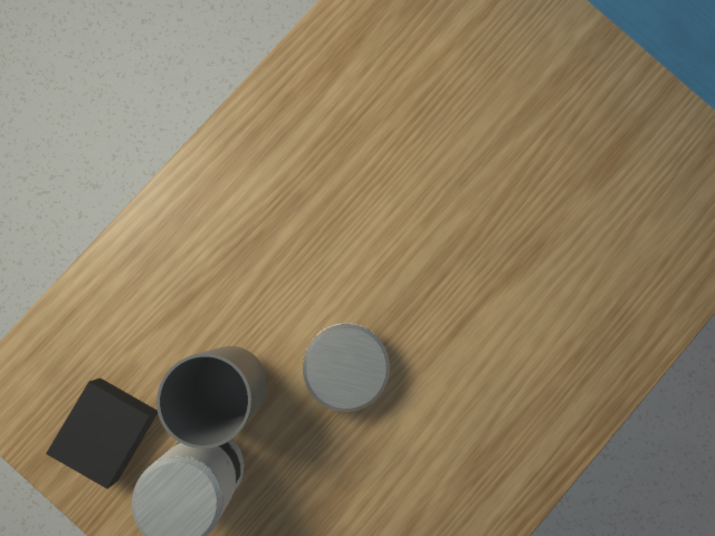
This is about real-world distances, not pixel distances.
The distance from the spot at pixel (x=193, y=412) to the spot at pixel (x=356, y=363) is 0.162 m.
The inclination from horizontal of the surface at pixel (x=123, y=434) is 0°.
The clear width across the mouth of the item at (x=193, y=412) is 0.073 m.
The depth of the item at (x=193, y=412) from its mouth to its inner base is 0.103 m.
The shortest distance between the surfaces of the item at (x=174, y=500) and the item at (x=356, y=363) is 0.092 m.
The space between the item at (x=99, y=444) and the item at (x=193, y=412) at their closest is 0.038 m.
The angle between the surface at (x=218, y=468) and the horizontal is 90°.
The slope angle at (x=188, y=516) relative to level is 0°.
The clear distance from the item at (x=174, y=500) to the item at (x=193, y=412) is 0.009 m.
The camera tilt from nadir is 4°.
